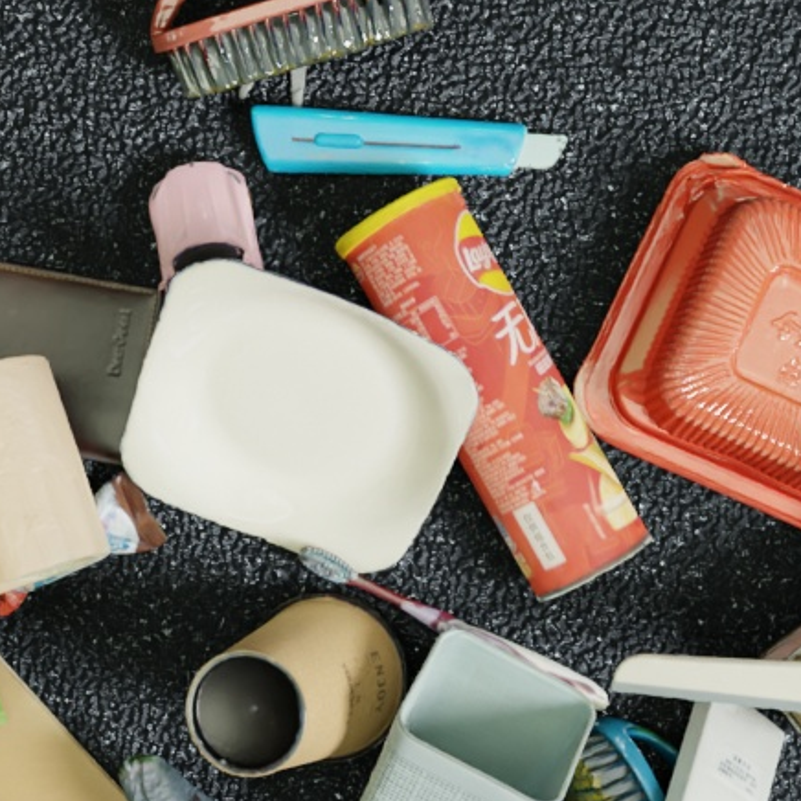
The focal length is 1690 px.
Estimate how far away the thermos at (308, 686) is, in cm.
86.0
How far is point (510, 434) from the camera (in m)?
0.837
